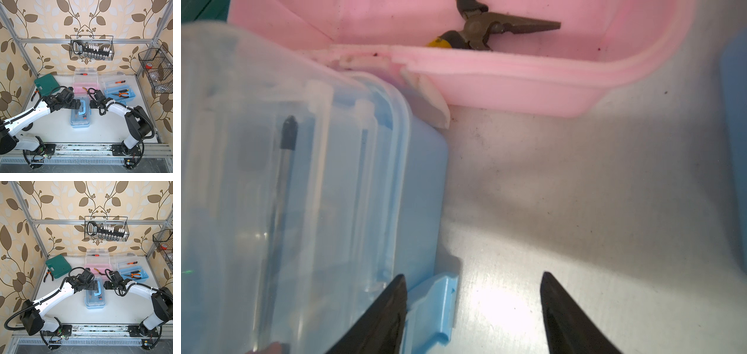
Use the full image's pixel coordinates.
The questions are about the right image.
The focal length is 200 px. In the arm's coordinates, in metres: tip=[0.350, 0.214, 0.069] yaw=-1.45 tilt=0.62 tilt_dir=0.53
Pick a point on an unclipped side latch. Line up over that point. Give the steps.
Unclipped side latch: pixel (435, 306)
Spot straight below the gripper: (488, 253)
Offset right in the picture ≈ -0.035 m
Offset up in the picture ≈ -0.031 m
Picture right, in the arm's axes = (cos(yaw), sin(yaw)) = (cos(-1.45), sin(-1.45)) = (0.121, -0.993)
Picture up, in the arm's axes = (-sin(yaw), cos(yaw)) = (0.993, 0.121)
Move = offset right × picture right + offset up × picture up = -0.035 × (0.121, -0.993) + (-0.031) × (0.993, 0.121) = (-0.035, 0.031) m
Target = tip + move = (0.350, 0.214) + (-0.035, 0.031) = (0.315, 0.245) m
Distance to move = √((-0.035)² + 0.031²) = 0.047 m
Already lined up (within 0.02 m)? 0.047 ≥ 0.02, so no
